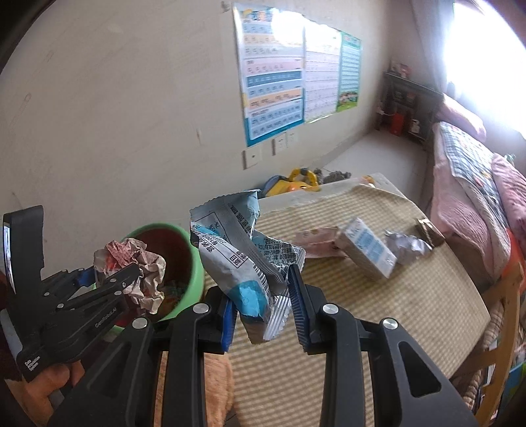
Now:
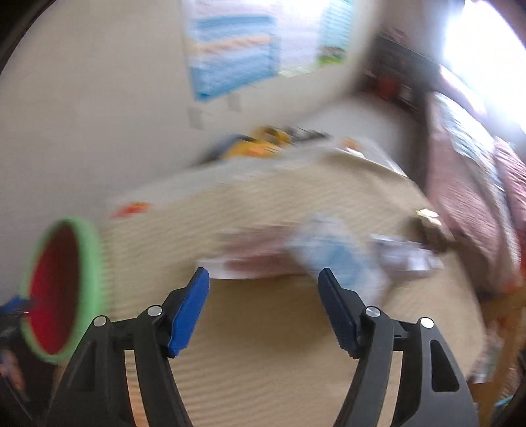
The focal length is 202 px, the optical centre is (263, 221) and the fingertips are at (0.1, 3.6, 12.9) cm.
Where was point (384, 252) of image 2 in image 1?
[395, 241]
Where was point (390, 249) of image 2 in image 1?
[398, 239]
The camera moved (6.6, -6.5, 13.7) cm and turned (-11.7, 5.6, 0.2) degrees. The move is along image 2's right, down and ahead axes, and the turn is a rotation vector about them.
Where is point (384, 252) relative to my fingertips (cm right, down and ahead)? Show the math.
Match in image 1: (395, 241)
Lens distortion: large, but it has little effect on this depth
With the camera's turn undone = (395, 241) rotated by (11.7, -5.6, -0.2) degrees = (369, 199)
Parallax in y = 199 - 252 = -53 px
Pixels from centre = 199 - 221 = -22 px
Depth = (focal length * move down - pixels from centre * move ahead) / parallax = (202 * (-6.5) - (-22) * 13.7) / (-53) = (-1313 - (-301.4)) / (-53) = -1011.6 / (-53) = 19.1 cm
Right of the camera ≈ 13.3 cm
Down from the camera ≈ 3.4 cm
From the fingertips = (right, down, depth) - fingertips = (13.3, 3.4, 19.1) - (0.1, 3.6, 12.9) = (13.2, -0.2, 6.2) cm
Between the fingers? no
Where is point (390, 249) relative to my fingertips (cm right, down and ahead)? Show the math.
Match in image 1: (398, 239)
Lens distortion: large, but it has little effect on this depth
With the camera's turn undone = (398, 239) rotated by (11.7, -5.6, -0.2) degrees = (371, 197)
Parallax in y = 197 - 249 = -52 px
Pixels from centre = 197 - 221 = -24 px
Depth = (focal length * move down - pixels from centre * move ahead) / parallax = (202 * (-6.5) - (-24) * 13.7) / (-52) = (-1313 - (-328.8)) / (-52) = -984.2 / (-52) = 18.9 cm
Right of the camera ≈ 13.9 cm
Down from the camera ≈ 3.1 cm
From the fingertips = (right, down, depth) - fingertips = (13.9, 3.1, 18.9) - (0.1, 3.6, 12.9) = (13.8, -0.5, 6.0) cm
Between the fingers? no
